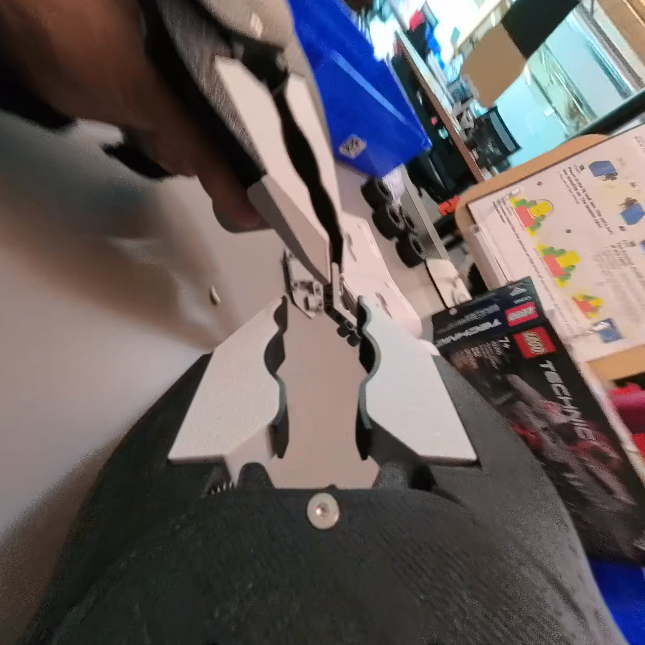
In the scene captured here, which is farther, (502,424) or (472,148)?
(472,148)

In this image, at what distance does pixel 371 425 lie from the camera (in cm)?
7.0

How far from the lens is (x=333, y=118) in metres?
0.356

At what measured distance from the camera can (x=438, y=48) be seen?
4660 mm

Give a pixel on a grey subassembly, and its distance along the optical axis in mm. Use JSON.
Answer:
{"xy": [303, 296], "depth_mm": 259}

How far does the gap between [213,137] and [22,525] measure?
0.170 m

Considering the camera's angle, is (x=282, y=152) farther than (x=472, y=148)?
No

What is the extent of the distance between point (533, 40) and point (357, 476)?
6.975 ft

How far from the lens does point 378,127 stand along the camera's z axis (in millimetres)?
396

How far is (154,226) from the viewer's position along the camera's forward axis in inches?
7.44

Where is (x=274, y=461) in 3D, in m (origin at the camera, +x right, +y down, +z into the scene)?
(-0.032, 0.093, 0.181)

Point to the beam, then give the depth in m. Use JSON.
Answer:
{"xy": [336, 283], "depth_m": 0.160}

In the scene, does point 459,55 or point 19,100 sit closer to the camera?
point 19,100

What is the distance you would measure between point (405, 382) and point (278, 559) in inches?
2.12

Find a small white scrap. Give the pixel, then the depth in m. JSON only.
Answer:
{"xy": [213, 296], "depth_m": 0.196}

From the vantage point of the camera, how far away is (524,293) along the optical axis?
34.1 cm

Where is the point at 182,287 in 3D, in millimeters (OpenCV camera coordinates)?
(-96, -24, 186)

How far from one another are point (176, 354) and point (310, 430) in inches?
4.36

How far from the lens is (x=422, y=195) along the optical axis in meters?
2.322

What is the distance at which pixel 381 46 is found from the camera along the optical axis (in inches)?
161.30
